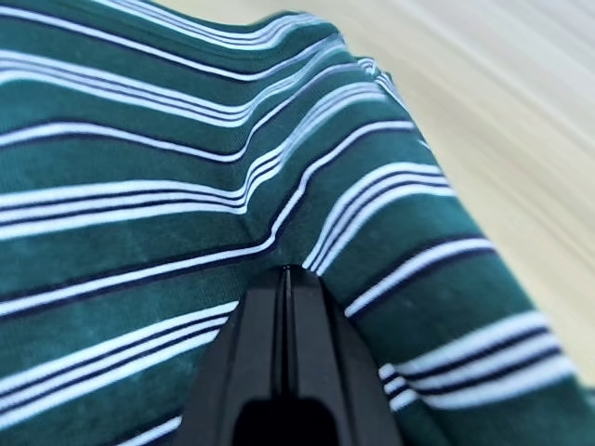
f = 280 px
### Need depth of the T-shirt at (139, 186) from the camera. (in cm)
Roughly 10.9 cm.

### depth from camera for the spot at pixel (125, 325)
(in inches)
The camera is 3.5 in from the spot at pixel (125, 325).

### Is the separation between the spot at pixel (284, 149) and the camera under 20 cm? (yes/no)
Yes

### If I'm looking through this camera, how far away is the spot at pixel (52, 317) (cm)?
8.6 cm from the camera.

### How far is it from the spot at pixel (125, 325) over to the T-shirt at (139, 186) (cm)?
Looks like 5.2 cm.

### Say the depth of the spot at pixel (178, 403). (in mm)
It's roughly 85 mm from the lens.

